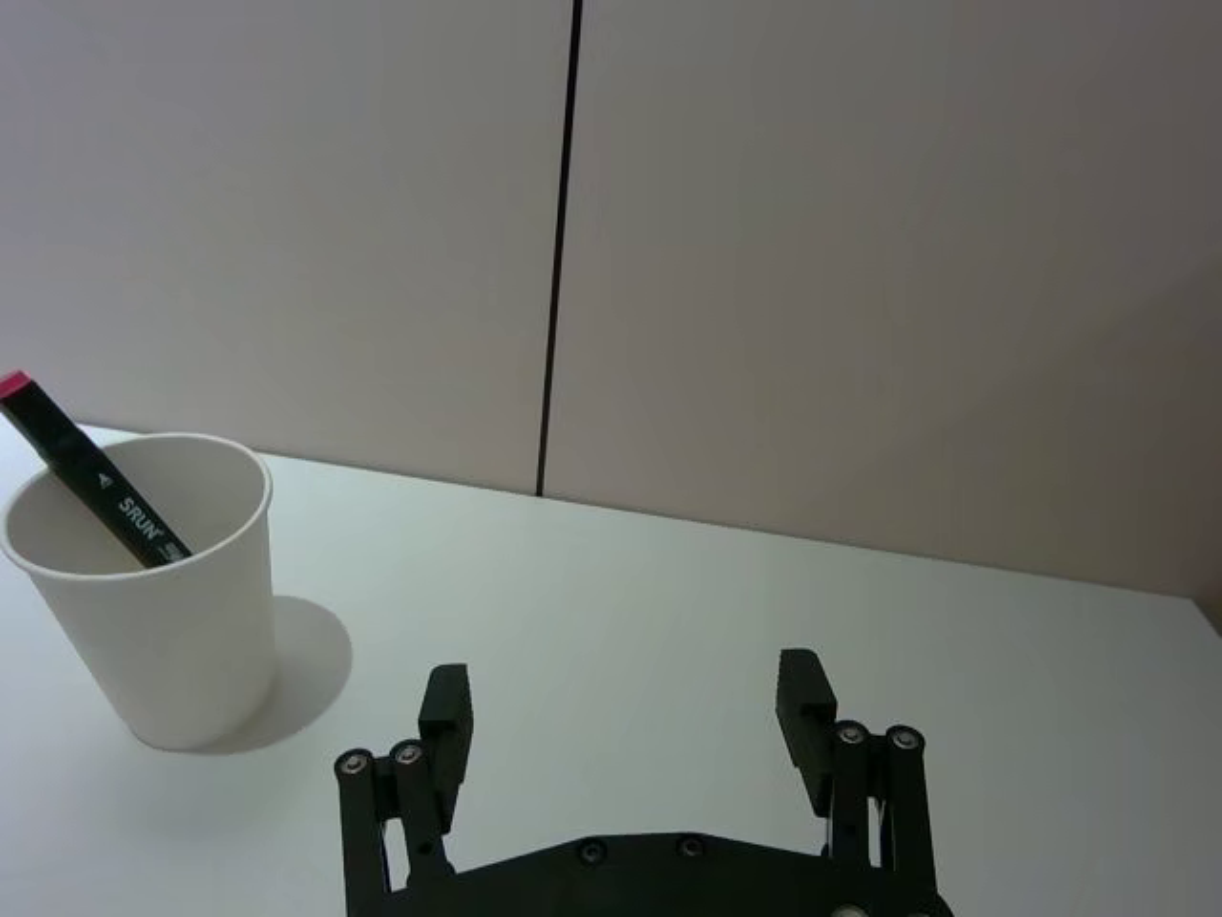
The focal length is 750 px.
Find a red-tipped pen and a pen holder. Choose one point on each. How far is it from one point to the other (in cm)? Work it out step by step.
Red-tipped pen: at (96, 480), depth ≈ 28.6 cm
Pen holder: at (155, 595), depth ≈ 25.7 cm
Gap in the image plane ≈ 5.6 cm
Depth gap = 28.6 − 25.7 = 2.9 cm
Distance = √(gap in the image plane² + depth gap²) = √(5.6² + 2.9²) = 6.3 cm
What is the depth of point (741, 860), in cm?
11.5
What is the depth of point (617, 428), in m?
0.452
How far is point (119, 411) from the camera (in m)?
0.489
